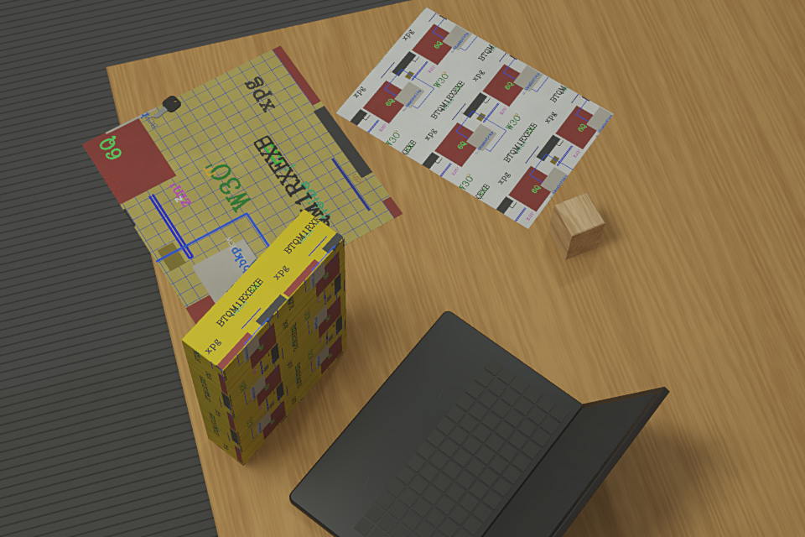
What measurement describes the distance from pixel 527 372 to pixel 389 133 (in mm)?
375

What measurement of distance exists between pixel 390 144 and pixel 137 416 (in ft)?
2.483

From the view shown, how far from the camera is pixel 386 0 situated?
2.728m

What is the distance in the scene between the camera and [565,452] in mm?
1590

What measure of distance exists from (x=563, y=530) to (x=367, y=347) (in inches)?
15.13

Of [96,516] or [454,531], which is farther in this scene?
[96,516]

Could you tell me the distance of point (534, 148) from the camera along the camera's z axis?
6.061ft

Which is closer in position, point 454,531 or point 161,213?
point 454,531

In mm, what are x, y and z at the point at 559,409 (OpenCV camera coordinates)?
(184, 165, 1670)

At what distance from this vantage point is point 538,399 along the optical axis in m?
1.676

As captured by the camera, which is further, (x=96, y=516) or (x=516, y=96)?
(x=96, y=516)

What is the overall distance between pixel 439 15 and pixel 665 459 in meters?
0.680

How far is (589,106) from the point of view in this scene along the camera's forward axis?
1.879 meters

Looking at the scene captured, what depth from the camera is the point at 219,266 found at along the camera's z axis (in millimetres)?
1757

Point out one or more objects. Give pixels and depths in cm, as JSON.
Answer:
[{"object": "laptop", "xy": [469, 447], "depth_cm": 164.6}]

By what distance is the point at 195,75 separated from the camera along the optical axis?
1.886 meters

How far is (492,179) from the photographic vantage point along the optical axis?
5.984 feet

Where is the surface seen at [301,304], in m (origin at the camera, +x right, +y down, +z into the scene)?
(-0.104, 0.038, 1.475)
